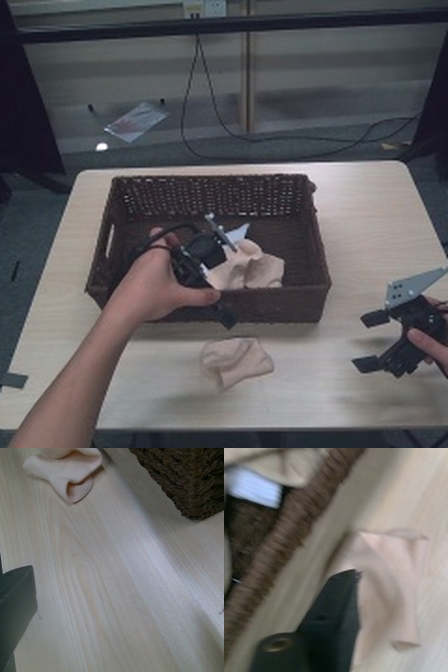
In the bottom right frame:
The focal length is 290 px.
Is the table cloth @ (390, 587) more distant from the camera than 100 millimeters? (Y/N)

Y.

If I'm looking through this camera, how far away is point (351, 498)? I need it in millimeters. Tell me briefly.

236 millimeters from the camera.

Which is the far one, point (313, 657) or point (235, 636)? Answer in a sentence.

Point (235, 636) is farther.

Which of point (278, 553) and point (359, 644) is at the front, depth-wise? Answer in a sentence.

Point (278, 553) is the nearer one.

